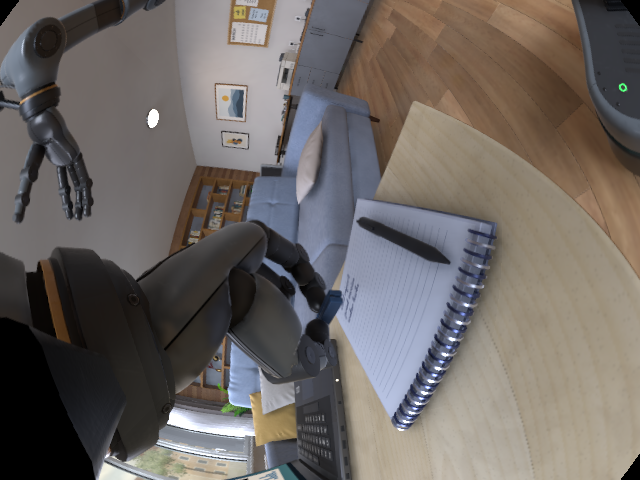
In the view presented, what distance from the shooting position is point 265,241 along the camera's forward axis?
0.398ft

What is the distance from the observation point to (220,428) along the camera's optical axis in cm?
217.3

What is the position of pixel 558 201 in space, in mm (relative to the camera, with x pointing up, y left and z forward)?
(17, -108, 64)

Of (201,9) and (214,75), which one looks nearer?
(201,9)

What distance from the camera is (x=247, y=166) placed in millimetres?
5139

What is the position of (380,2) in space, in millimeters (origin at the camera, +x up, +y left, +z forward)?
(2791, -711, 1624)

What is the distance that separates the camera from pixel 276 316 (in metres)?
0.086

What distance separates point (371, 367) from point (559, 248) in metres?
0.179

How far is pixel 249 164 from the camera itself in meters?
5.077

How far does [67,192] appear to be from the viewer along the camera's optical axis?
19.6cm

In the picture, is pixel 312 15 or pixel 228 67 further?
pixel 228 67

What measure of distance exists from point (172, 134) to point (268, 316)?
4.541 meters

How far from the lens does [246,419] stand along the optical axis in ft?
8.744

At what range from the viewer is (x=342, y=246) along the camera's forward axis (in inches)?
40.01

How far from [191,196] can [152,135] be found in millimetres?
2167

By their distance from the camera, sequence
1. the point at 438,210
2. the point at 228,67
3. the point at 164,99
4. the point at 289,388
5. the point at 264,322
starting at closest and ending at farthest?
the point at 264,322, the point at 438,210, the point at 289,388, the point at 164,99, the point at 228,67

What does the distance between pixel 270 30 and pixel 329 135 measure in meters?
2.647

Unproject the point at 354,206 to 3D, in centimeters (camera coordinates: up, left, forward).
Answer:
(17.0, -17.5, 116.2)

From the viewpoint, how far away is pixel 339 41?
2139 millimetres

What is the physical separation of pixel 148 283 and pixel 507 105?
39.60 inches

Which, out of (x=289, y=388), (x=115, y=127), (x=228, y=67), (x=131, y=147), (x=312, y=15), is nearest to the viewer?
(x=289, y=388)

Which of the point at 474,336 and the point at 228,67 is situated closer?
the point at 474,336

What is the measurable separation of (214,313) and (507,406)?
0.141 m
